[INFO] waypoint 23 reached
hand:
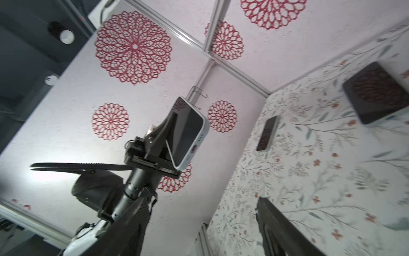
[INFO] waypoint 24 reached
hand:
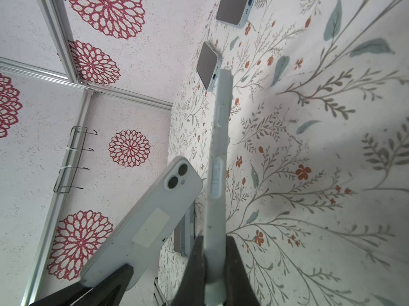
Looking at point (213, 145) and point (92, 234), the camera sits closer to point (213, 145).
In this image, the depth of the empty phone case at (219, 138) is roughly 4.1 inches.
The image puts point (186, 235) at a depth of 16.4 inches.
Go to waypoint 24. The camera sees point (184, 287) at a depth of 2.4 inches.
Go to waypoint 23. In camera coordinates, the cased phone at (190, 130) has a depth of 7.6 inches.
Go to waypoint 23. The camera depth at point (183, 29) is 30.2 inches.
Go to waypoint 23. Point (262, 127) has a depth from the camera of 26.1 inches.
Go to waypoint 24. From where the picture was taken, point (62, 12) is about 21.0 inches away.
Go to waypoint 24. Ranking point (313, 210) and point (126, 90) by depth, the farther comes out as point (126, 90).
